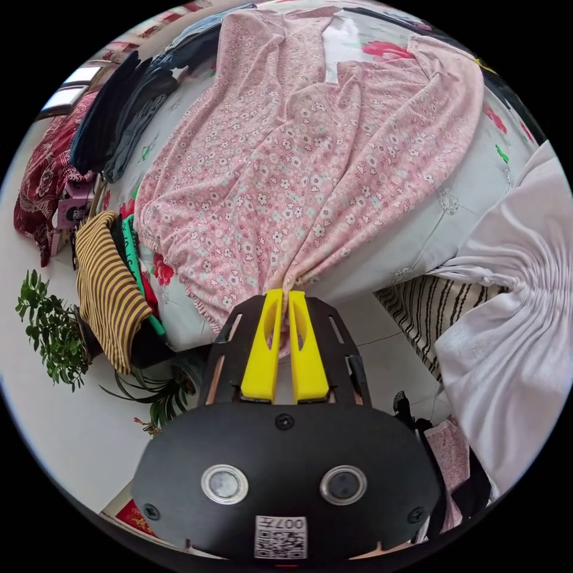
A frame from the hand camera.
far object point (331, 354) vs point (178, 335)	point (178, 335)
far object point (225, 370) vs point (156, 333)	point (156, 333)
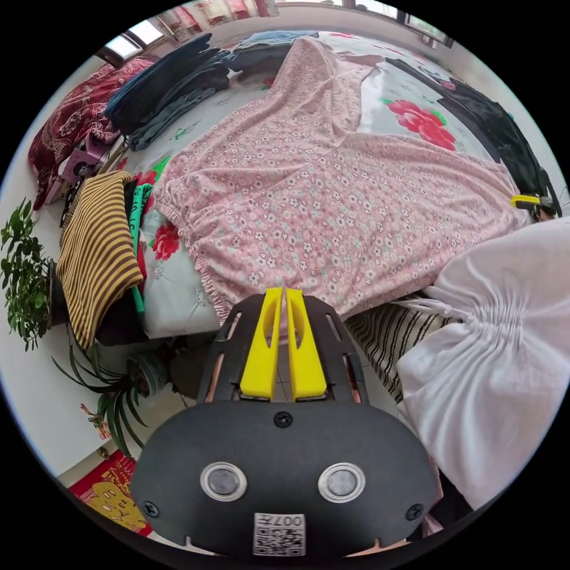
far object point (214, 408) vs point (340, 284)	point (340, 284)
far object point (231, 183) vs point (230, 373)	point (231, 183)
